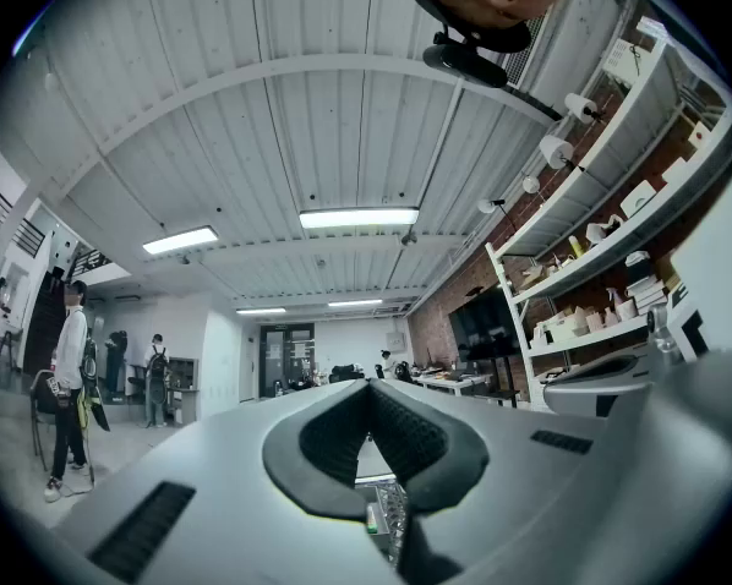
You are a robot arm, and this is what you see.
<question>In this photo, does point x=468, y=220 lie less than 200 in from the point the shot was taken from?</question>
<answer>Yes.</answer>
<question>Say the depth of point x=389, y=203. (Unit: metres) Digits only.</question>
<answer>2.101</answer>
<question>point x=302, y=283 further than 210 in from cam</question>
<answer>No.</answer>
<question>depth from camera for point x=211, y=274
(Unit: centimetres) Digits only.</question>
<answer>292.2</answer>
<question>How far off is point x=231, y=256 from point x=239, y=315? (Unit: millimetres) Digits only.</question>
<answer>2848</answer>
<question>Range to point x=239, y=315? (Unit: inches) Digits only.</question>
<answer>176.0</answer>
